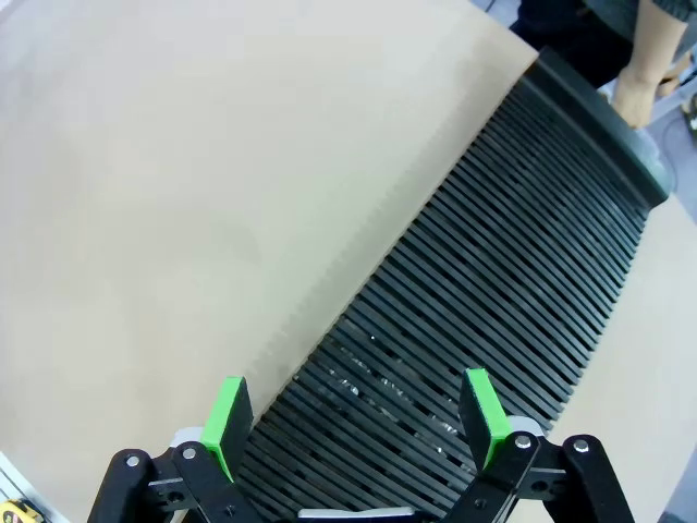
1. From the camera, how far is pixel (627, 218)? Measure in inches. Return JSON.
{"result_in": 11.3}
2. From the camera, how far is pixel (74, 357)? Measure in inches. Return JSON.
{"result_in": 9.0}
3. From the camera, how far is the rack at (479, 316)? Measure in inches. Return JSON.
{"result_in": 9.9}
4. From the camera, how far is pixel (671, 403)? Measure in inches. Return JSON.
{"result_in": 11.3}
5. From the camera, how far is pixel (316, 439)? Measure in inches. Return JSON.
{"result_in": 9.0}
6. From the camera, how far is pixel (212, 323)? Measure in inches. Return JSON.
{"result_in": 9.8}
